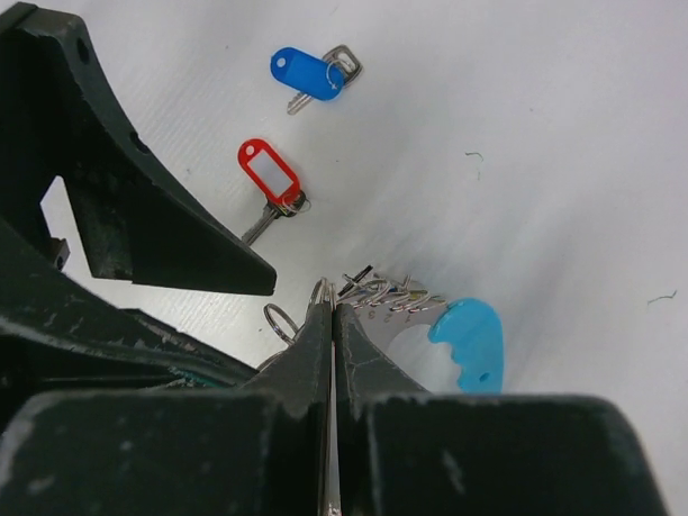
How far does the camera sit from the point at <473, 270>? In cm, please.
26.2 cm
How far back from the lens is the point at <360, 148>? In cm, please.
26.8 cm
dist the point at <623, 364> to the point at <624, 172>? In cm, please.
11.1 cm
